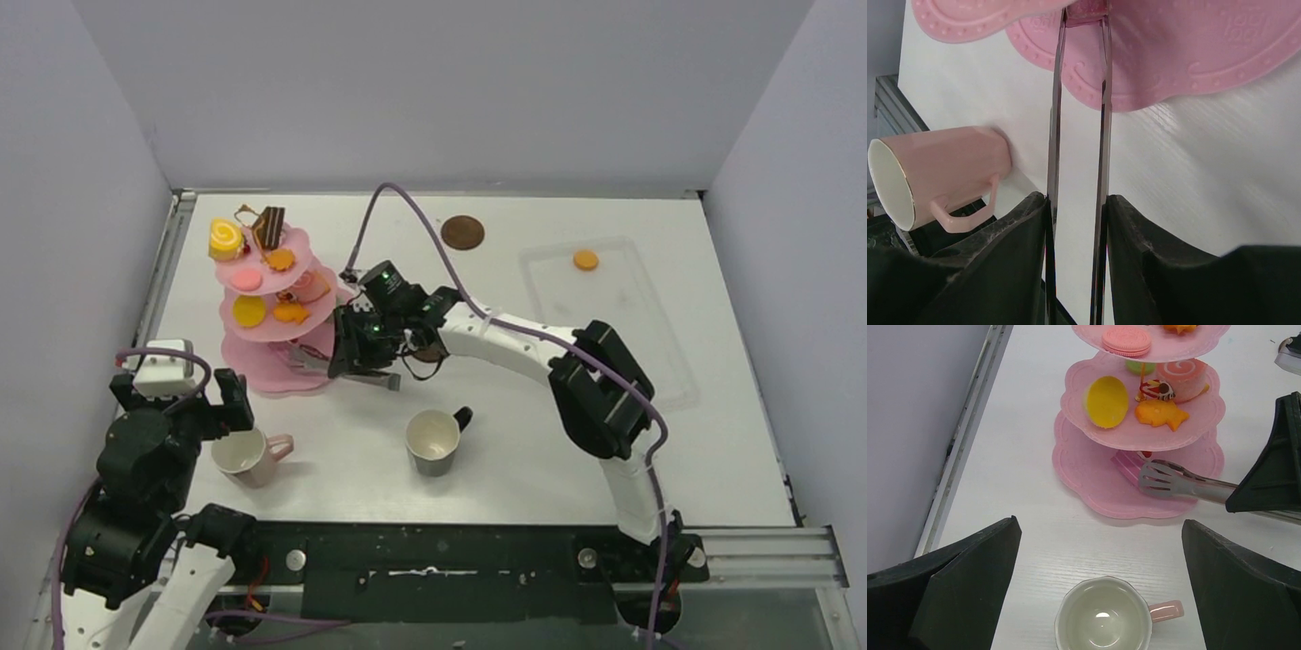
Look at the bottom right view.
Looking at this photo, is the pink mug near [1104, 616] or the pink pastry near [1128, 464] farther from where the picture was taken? the pink pastry
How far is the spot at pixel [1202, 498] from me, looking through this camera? 34.2 centimeters
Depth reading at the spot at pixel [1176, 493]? 36.7 centimeters
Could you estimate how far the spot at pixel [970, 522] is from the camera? 42.6 centimeters
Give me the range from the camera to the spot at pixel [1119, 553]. 38.9 centimeters
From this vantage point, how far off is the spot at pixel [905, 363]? 42.3 centimeters
